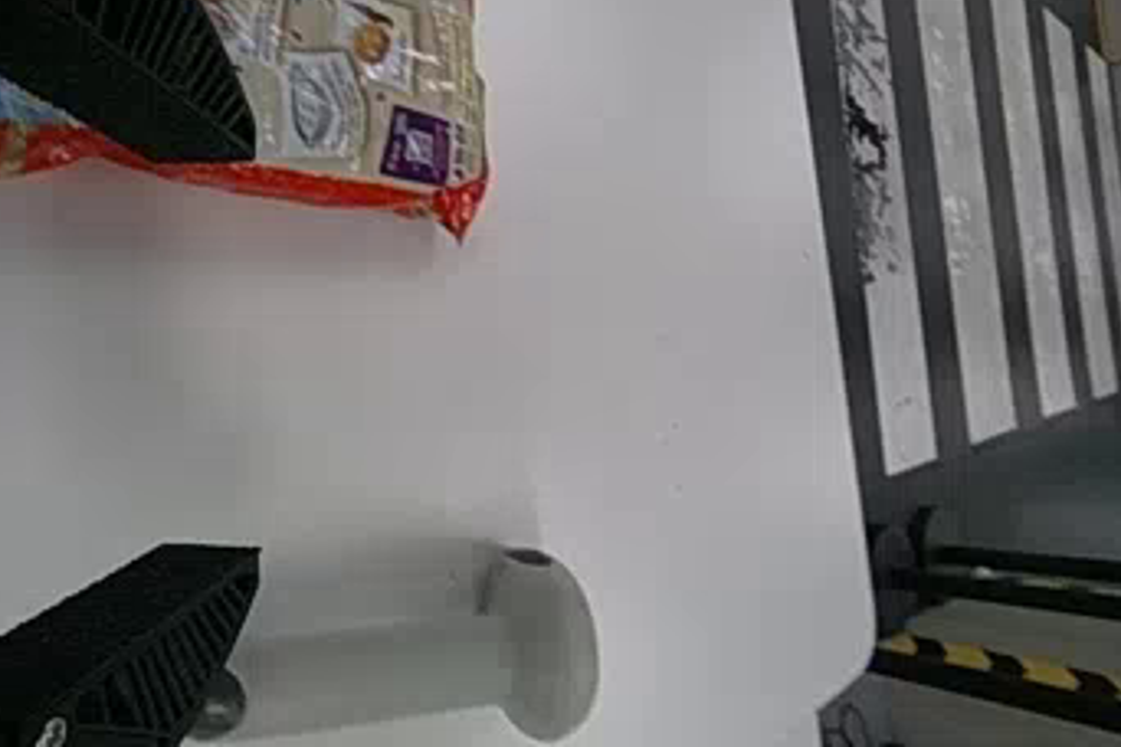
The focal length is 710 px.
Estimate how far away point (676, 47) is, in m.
0.465
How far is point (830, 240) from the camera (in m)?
2.150
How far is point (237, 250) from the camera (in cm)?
27.1
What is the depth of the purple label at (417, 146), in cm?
28.2
